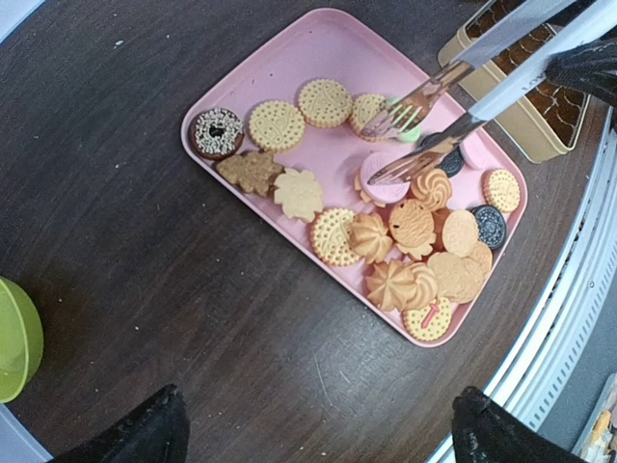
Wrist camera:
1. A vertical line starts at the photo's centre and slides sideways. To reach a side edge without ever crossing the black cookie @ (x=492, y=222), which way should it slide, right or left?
left
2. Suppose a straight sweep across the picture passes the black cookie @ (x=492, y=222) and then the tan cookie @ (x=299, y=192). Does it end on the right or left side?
left
